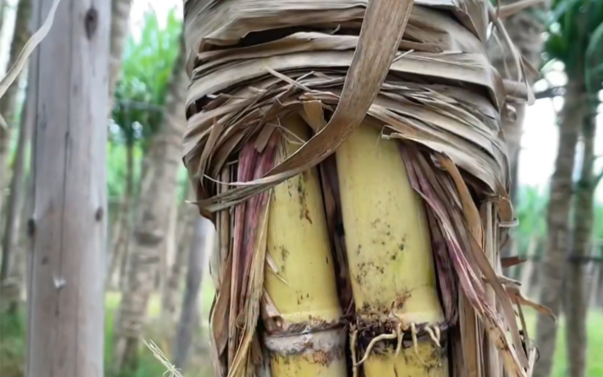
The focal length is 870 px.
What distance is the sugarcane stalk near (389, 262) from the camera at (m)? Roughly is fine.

0.41 meters

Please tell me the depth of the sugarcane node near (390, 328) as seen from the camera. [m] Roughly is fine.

0.41 meters

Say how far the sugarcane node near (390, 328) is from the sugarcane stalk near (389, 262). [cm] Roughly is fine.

3 centimeters

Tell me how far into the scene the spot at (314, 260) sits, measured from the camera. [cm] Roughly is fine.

42 centimeters

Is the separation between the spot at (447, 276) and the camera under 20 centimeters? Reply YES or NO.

NO

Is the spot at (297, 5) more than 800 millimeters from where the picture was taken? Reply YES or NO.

NO

